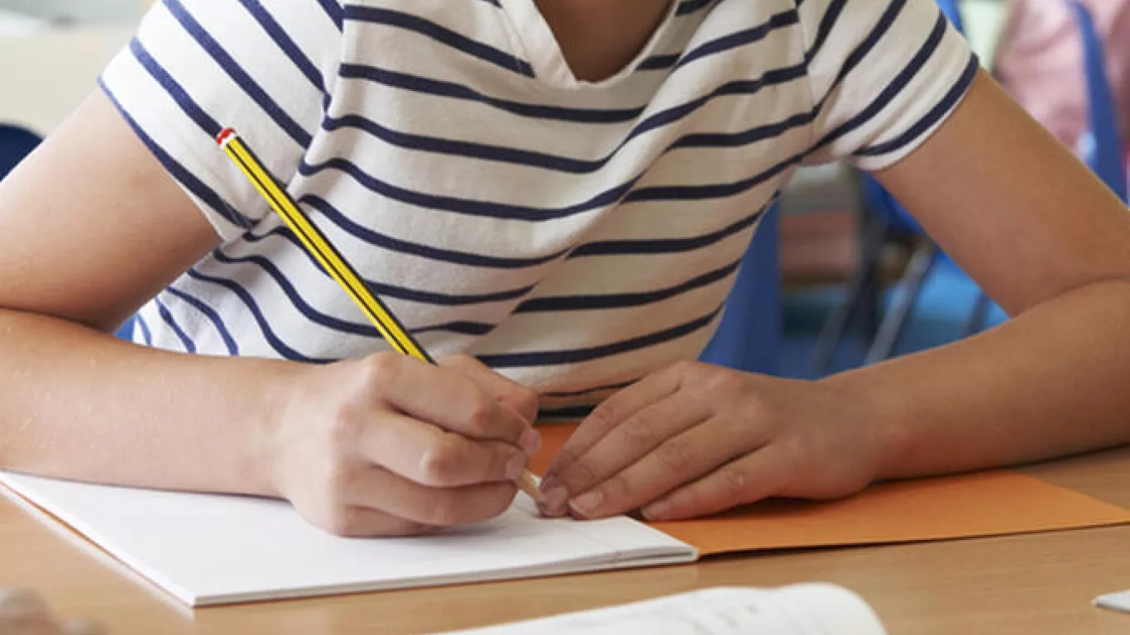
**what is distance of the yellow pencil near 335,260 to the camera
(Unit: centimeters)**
81.0 centimeters

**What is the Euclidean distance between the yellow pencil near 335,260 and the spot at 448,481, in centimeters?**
9.5 centimeters

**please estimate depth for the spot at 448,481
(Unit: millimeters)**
773 millimeters

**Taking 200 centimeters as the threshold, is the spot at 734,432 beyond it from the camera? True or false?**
false

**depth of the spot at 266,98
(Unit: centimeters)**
90.5 centimeters

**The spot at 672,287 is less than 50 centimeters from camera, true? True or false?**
false

